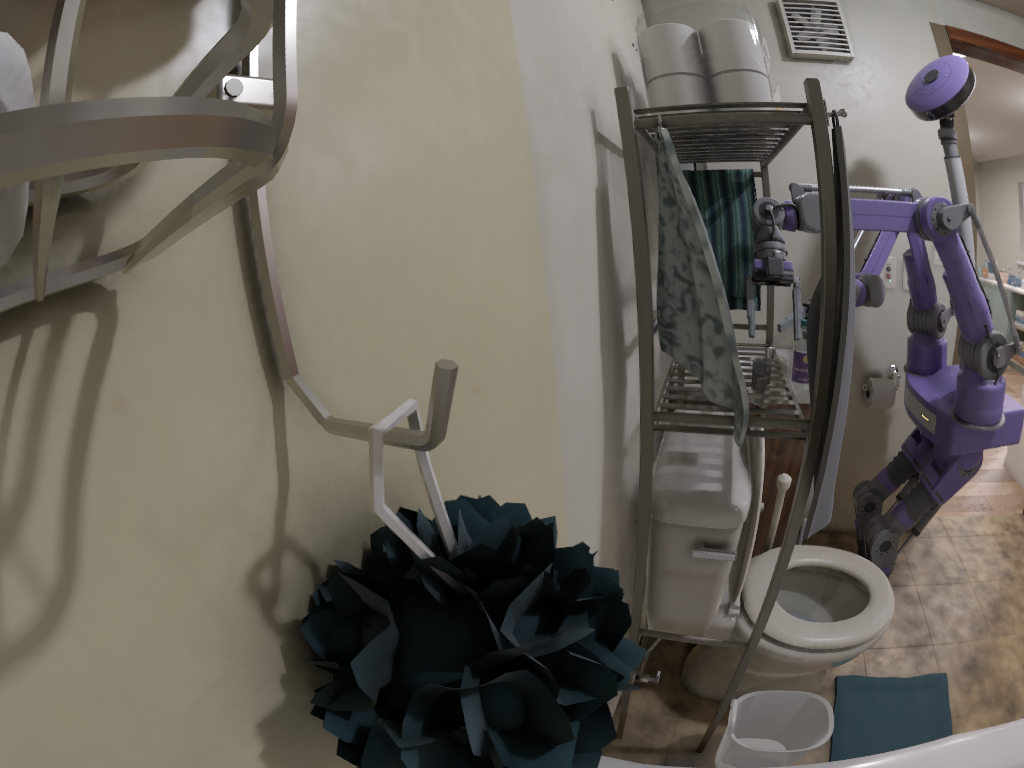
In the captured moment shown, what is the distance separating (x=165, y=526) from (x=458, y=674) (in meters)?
0.09

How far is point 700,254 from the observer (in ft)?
1.45

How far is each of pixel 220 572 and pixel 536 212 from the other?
28.5 centimetres

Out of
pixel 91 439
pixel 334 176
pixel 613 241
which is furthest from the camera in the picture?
pixel 613 241

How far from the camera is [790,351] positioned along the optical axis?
1.30 m

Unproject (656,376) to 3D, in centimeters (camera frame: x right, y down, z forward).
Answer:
(31.7, -1.6, 90.1)

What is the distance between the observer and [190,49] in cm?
7.2

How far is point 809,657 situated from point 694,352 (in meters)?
0.78

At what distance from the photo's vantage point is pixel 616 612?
0.12m

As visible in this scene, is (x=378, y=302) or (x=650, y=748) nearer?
(x=378, y=302)

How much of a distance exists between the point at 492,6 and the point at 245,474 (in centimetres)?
31.7

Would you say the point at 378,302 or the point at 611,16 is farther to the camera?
the point at 611,16

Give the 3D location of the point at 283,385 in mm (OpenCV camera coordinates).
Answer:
(-74, 0, 124)

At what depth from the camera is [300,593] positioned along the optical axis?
0.13 meters

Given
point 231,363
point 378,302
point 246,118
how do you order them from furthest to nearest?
point 378,302 → point 231,363 → point 246,118

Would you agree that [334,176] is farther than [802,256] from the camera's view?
No

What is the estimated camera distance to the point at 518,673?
0.09 metres

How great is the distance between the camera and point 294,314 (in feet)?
0.42

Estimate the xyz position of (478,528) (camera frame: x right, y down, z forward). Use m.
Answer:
(-0.012, 0.050, 0.141)

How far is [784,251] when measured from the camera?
26.53 inches

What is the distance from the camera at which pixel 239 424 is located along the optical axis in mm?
110

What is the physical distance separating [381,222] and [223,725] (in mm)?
200

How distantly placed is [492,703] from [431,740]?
0.84 inches
